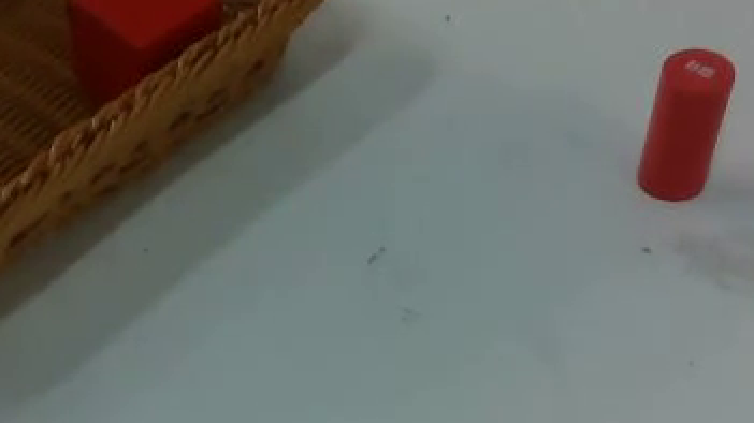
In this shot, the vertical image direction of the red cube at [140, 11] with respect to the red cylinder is up.
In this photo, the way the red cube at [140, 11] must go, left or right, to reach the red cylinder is right.
